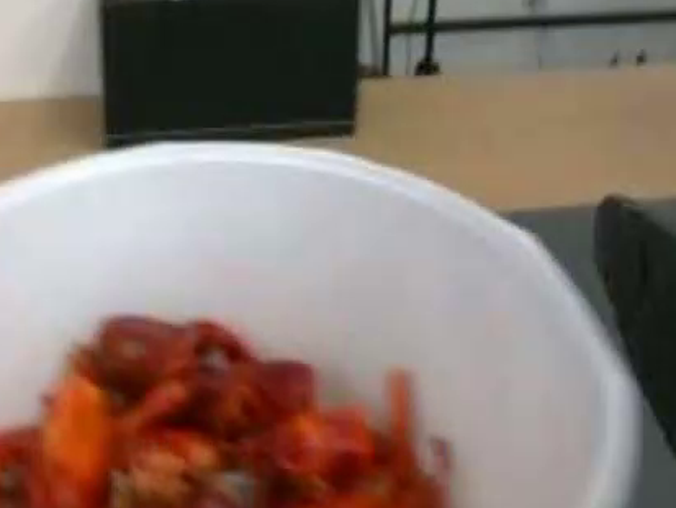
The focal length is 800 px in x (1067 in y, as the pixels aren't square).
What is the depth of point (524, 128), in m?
0.642
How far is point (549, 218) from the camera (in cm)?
50.4
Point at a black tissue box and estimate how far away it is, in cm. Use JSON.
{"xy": [243, 61], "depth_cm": 59.5}
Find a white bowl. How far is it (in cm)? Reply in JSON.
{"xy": [352, 266], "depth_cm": 31.6}
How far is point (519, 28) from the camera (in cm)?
308.1
